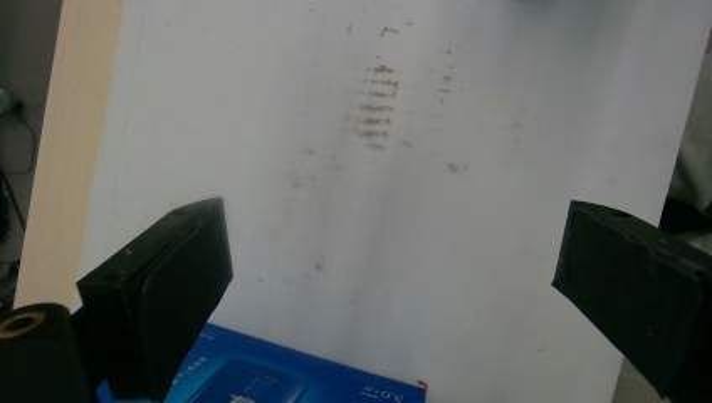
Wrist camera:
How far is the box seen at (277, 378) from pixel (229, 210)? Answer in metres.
Just about 0.151 metres.
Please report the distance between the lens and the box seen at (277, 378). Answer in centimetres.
Roughly 28.0 centimetres.
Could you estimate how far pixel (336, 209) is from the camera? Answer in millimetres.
Roughly 320 millimetres.
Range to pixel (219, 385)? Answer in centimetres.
It's about 25.6 centimetres away.
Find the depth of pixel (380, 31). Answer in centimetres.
Maybe 31.2 centimetres.
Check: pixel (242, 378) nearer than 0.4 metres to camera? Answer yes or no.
Yes.
